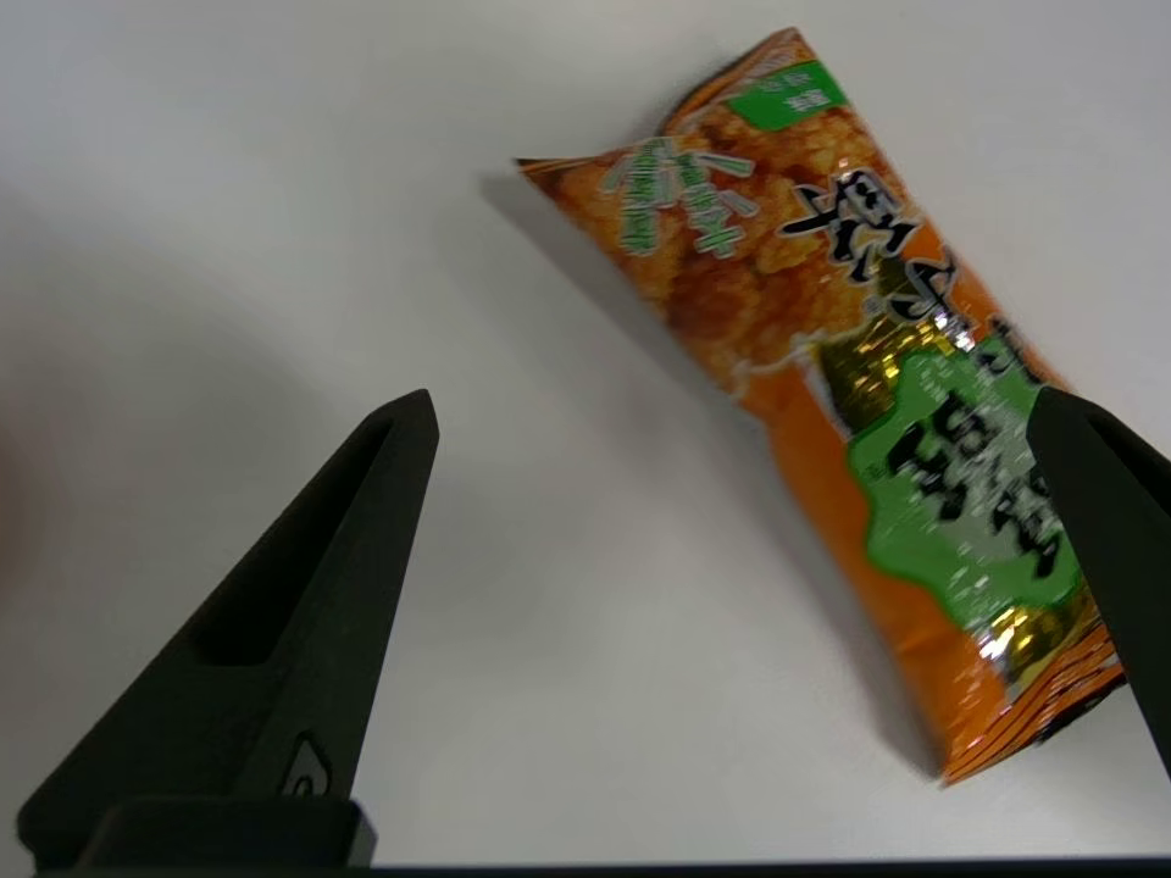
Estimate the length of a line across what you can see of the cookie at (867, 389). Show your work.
Real span ≈ 20.0 cm
Endpoints: (671, 109), (1091, 707)
Span in pixels = √((1091 − 671)² + (707 − 109)²) = 731 px
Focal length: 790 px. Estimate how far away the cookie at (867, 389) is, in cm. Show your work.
Depth = focal length × real span ÷ span in pixels = 790 × 20.0 ÷ 731 = 21.6 cm
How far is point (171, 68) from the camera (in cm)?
24.8
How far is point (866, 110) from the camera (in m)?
0.27
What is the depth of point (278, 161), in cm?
24.5
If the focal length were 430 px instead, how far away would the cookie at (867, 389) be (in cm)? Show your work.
Depth = focal length × real span ÷ span in pixels = 430 × 20.0 ÷ 731 = 11.8 cm
